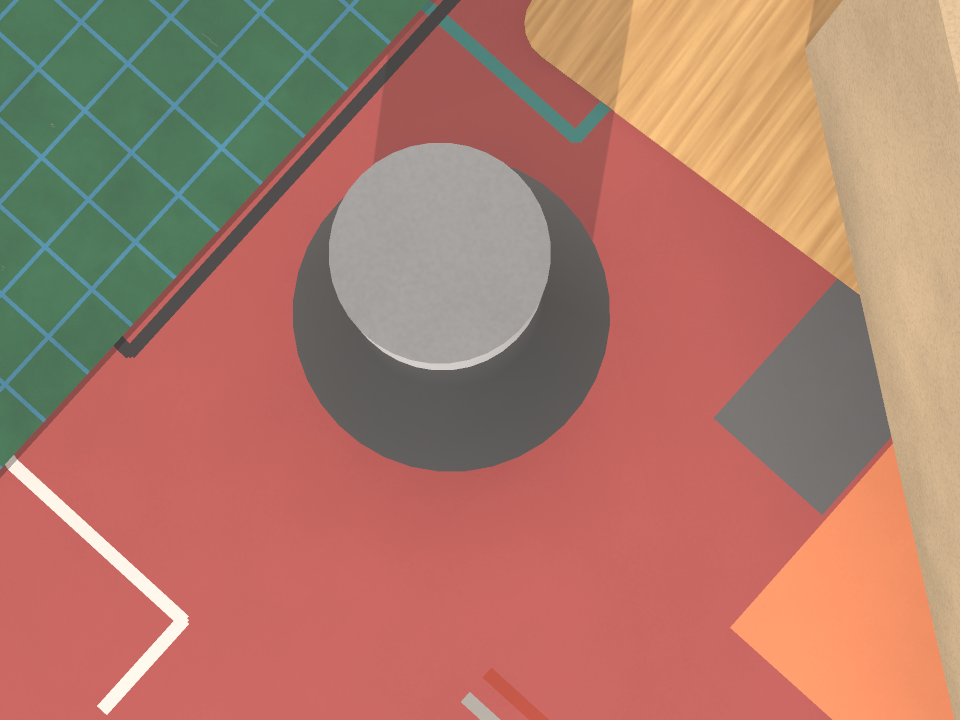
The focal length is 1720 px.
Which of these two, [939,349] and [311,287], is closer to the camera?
[311,287]

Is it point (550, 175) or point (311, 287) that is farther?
point (550, 175)

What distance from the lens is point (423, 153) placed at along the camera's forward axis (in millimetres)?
233

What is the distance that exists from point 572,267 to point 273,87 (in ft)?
3.511

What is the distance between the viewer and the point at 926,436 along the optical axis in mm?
424

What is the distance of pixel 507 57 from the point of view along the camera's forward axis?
0.467m

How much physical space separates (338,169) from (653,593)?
14.2 cm

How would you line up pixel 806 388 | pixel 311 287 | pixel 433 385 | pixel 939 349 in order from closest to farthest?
1. pixel 433 385
2. pixel 311 287
3. pixel 939 349
4. pixel 806 388

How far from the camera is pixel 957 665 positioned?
441 millimetres

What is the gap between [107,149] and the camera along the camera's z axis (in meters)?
1.339

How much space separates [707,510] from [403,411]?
0.181 metres

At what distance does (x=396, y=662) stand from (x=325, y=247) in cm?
17.8

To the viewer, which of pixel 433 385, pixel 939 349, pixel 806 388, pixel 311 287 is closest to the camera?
pixel 433 385

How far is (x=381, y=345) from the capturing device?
231mm

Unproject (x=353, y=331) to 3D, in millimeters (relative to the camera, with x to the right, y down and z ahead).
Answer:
(-21, -5, 288)

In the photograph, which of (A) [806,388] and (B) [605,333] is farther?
(A) [806,388]

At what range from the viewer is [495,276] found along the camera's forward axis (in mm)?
232

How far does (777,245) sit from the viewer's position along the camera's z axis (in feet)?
1.523

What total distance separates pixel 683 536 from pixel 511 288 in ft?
0.788

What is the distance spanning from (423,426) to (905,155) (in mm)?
151

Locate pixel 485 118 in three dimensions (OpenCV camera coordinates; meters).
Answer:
(0.001, -0.065, 0.466)

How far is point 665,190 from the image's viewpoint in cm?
46.5

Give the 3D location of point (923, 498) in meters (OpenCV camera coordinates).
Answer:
(0.113, 0.035, 0.440)
